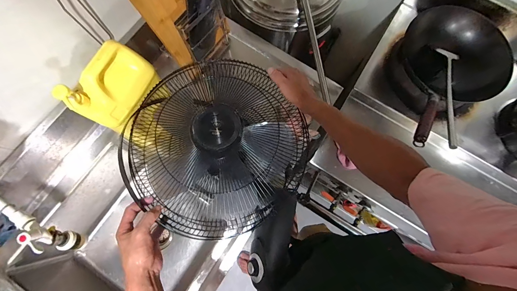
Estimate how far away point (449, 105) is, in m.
0.685
